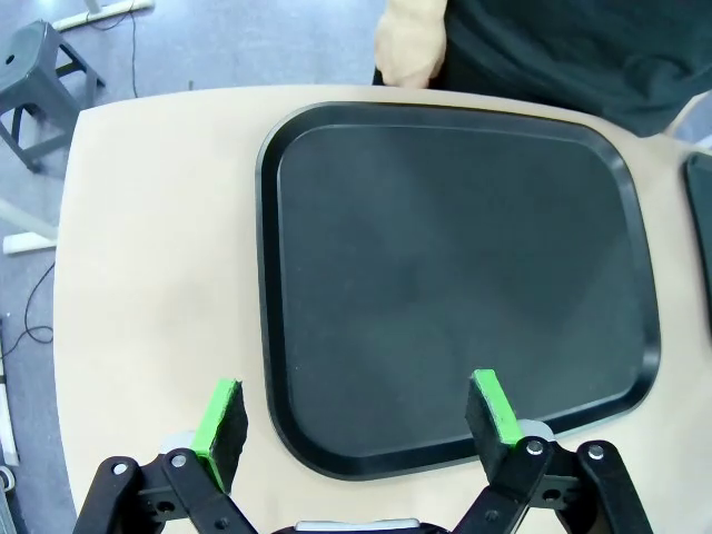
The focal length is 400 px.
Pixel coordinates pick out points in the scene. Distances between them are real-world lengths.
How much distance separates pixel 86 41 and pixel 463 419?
181.2 centimetres

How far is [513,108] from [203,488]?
36.3cm

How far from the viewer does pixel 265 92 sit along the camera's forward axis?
293 millimetres

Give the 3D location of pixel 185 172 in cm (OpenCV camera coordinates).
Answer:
(-12.4, -7.4, 27.1)

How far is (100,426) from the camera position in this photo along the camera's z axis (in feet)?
0.749

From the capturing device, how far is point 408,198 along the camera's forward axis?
29.0cm

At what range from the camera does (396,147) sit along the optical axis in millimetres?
296

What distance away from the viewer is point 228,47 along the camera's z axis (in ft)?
4.119

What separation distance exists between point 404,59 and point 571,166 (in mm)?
203

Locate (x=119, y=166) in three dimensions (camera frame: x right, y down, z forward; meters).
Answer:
(-0.180, -0.082, 0.264)

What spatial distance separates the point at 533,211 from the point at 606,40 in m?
0.190

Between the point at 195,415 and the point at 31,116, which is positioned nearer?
the point at 195,415

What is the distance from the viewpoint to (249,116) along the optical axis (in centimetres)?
28.7

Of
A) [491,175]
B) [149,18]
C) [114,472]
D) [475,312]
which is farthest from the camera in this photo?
[149,18]

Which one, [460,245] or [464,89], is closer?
[460,245]

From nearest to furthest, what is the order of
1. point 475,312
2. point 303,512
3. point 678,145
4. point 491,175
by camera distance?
point 303,512
point 475,312
point 491,175
point 678,145

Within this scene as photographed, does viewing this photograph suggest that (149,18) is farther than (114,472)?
Yes

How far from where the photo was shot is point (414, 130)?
0.302 meters

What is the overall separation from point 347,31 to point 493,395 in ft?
5.099

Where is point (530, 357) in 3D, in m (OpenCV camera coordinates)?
(0.133, 0.064, 0.283)

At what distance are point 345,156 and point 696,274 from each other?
407 millimetres

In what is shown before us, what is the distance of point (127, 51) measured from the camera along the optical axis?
1195mm

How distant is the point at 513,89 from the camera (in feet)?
1.211
